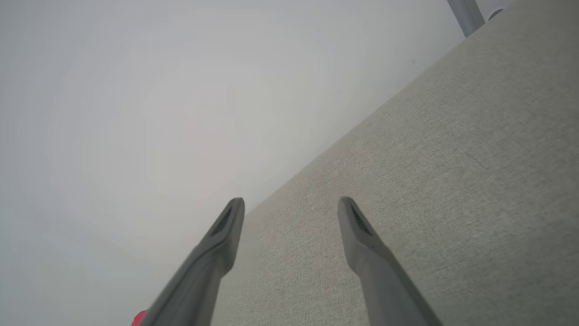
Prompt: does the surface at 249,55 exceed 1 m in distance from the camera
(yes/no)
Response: No

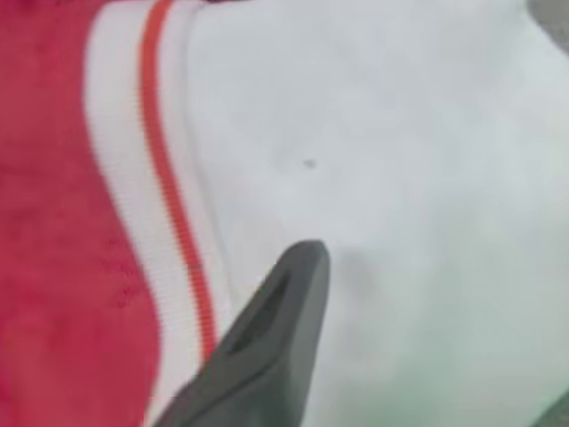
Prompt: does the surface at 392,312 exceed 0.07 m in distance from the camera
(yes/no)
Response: Yes

